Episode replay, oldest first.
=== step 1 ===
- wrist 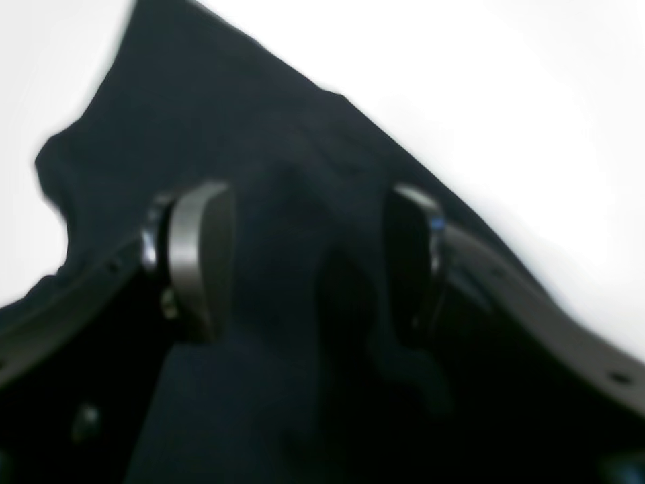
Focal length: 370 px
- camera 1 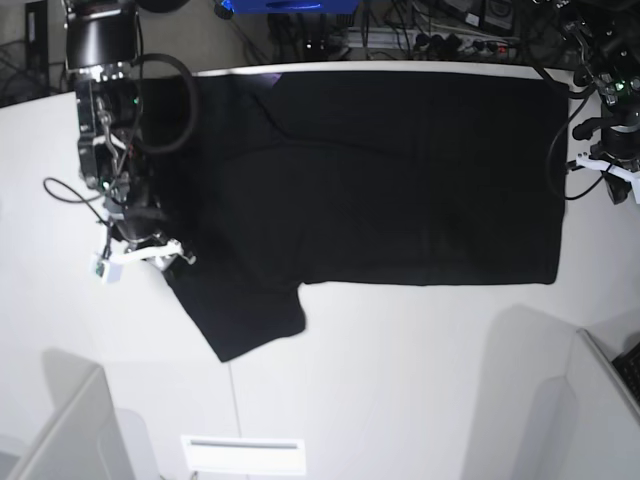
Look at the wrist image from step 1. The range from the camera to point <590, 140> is 193 mm.
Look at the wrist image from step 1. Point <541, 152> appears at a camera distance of 200 mm.
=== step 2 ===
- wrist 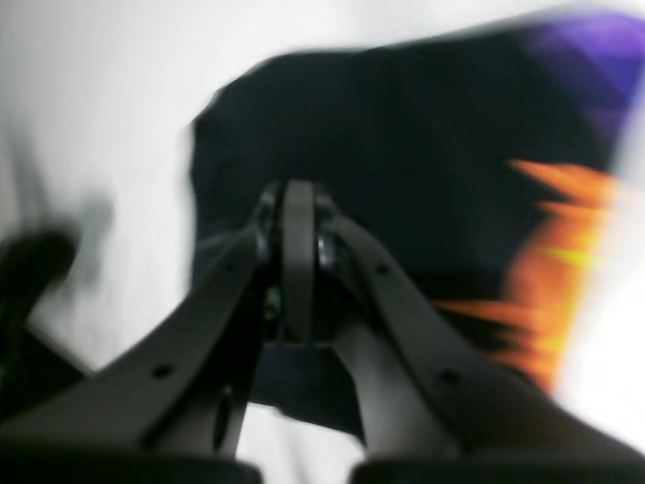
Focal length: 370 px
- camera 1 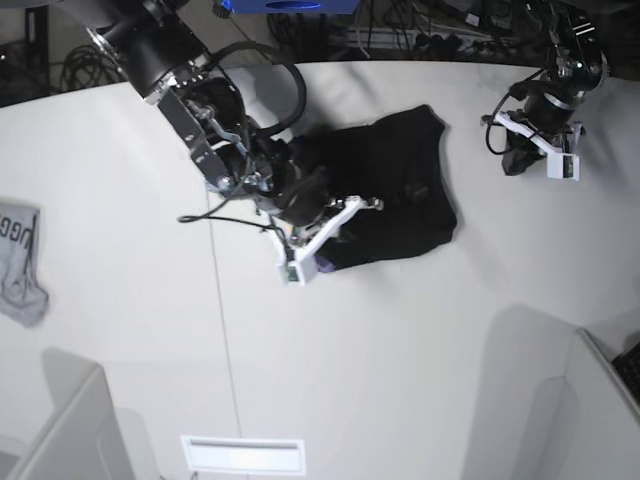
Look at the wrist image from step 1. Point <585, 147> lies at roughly 194 mm from the camera.
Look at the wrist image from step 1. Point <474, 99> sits 210 mm from the camera.
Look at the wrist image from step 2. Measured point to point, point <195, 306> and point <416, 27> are 209 mm apart.
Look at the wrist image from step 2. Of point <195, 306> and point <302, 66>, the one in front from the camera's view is point <195, 306>.
